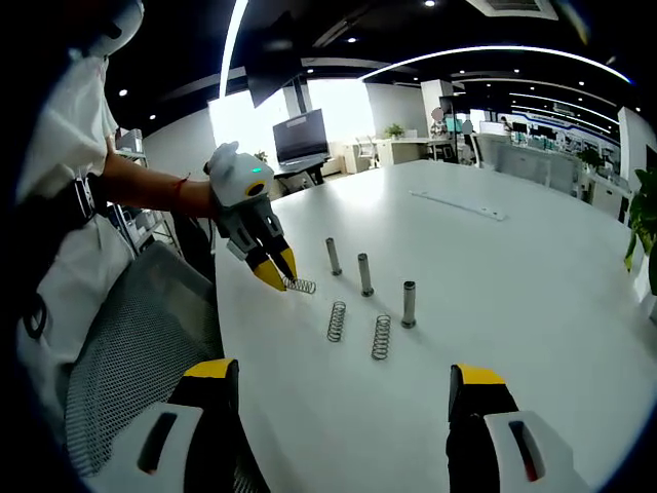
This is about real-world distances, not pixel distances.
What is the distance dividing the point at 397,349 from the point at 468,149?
4468 mm

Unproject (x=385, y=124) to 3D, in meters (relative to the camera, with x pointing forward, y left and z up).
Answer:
(4.479, -1.141, 3.379)

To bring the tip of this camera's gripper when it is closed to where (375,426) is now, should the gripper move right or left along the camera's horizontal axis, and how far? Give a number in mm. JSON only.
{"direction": "right", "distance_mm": 27}

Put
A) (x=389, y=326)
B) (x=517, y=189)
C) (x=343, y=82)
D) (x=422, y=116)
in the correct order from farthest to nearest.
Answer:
(x=422, y=116) → (x=343, y=82) → (x=517, y=189) → (x=389, y=326)

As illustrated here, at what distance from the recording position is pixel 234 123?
3135 millimetres

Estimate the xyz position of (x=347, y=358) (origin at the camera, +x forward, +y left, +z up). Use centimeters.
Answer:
(20.9, -0.9, -9.9)

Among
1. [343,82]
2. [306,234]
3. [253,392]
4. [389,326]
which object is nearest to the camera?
[253,392]

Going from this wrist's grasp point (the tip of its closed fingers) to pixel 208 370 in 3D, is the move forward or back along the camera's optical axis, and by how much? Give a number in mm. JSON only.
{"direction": "back", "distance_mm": 43}

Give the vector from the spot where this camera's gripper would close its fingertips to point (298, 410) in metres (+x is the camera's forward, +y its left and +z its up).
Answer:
(0.041, 0.042, -0.076)

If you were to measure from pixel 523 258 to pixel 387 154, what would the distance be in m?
3.930

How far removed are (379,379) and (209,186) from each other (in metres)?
0.305

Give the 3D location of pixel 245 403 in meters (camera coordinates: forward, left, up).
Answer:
(0.175, 0.096, -0.144)

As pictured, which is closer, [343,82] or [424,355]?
[424,355]

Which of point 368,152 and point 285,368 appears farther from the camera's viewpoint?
point 368,152

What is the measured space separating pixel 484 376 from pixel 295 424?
0.533 ft

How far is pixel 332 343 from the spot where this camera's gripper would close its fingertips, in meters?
0.109

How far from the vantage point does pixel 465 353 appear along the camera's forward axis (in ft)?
0.591

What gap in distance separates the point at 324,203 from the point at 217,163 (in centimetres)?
48.1

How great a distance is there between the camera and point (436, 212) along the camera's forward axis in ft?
1.542

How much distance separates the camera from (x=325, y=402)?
171 mm

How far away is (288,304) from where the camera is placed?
29.8 centimetres

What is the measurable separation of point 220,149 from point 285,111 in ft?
14.580

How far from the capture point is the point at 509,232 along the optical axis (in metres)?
0.344

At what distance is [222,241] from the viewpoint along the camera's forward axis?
57.3 cm

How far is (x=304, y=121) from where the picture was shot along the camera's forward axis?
0.871m

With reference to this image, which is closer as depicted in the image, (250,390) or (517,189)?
(250,390)

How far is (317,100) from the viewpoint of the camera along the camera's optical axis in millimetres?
3675
